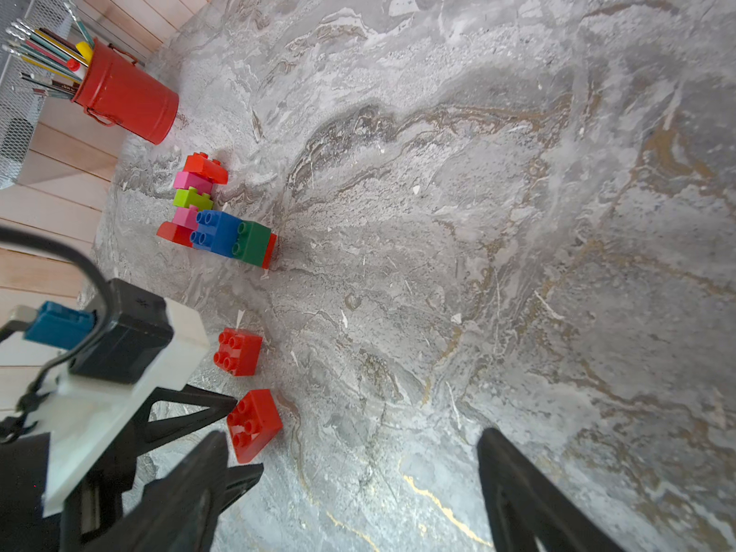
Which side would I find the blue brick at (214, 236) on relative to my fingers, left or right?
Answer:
Left.
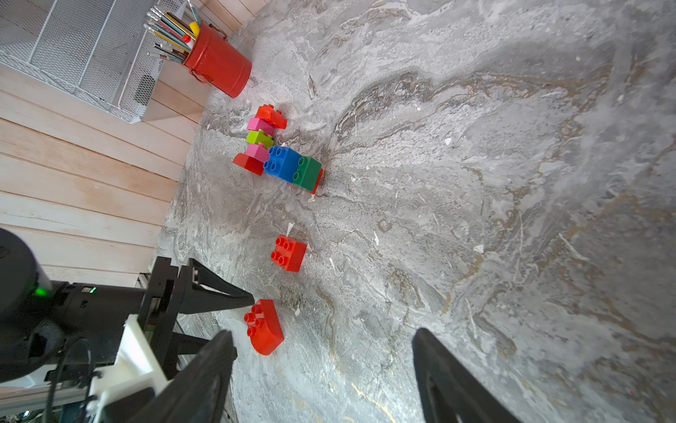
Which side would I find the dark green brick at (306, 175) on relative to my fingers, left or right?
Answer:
Left.
